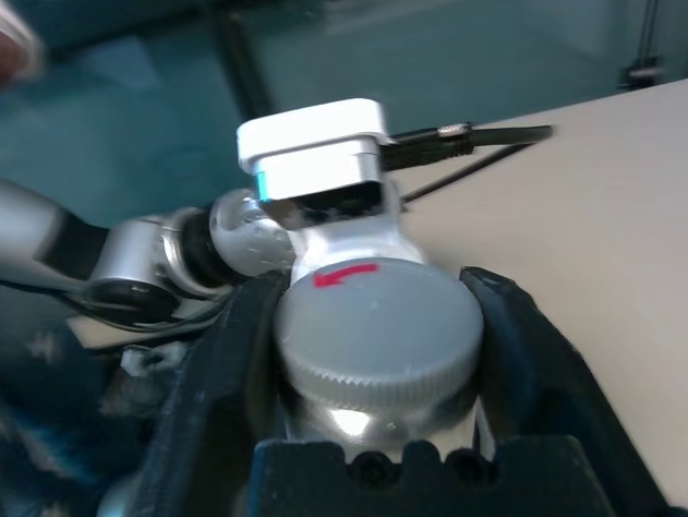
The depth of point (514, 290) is 10.8 centimeters.
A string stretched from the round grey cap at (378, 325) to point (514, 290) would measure 3.5 centimeters.
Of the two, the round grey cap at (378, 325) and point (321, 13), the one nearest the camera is the round grey cap at (378, 325).
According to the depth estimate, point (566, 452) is 6.4 centimeters from the camera.
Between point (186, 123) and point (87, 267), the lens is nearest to point (87, 267).
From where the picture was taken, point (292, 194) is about 15.1 centimeters away.
